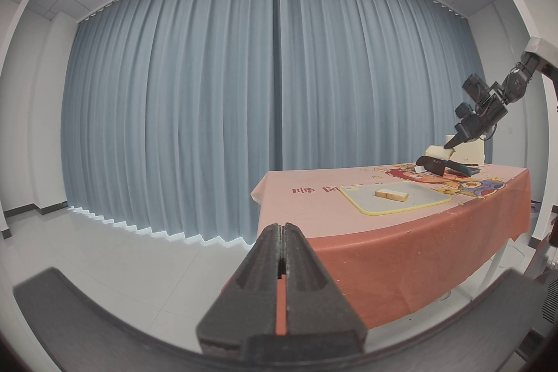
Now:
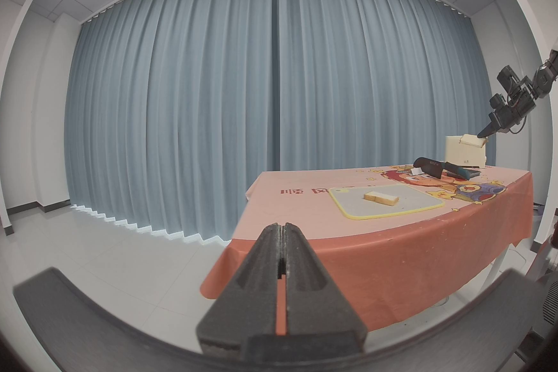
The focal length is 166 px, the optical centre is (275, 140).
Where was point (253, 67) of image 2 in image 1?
[255, 67]
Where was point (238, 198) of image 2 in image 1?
[240, 199]
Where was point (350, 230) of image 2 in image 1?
[369, 225]
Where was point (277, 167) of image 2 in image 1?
[280, 167]
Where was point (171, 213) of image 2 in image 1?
[171, 215]
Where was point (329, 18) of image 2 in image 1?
[330, 19]
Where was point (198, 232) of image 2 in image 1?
[200, 233]
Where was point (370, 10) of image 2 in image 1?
[370, 11]
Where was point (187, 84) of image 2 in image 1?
[188, 83]
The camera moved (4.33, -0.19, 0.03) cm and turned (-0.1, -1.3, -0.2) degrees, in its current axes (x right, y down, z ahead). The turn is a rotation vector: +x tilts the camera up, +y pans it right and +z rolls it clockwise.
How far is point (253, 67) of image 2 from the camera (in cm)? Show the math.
In image 1: (255, 67)
Lens distortion: small
With the camera's turn undone = (255, 67) rotated by (0.1, 1.3, 0.2) degrees = (259, 67)
Parallax in x = 259 - 253 = 6 px, too small to triangulate
Estimated depth ≈ 129.0 cm
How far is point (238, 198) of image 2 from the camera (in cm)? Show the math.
In image 1: (240, 199)
Lens distortion: small
With the camera's turn undone = (240, 199) rotated by (0.1, 1.3, 0.2) degrees = (244, 198)
Parallax in x = 244 - 238 = 6 px, too small to triangulate
Estimated depth ≈ 131.0 cm
